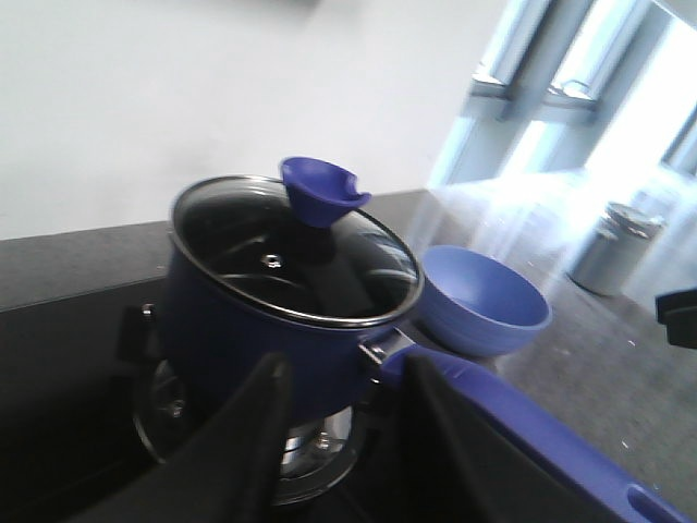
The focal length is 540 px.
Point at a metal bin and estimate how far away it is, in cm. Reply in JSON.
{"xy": [616, 244], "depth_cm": 78.2}
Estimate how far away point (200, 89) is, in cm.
53.9
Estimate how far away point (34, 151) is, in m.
0.458
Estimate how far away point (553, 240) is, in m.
0.956
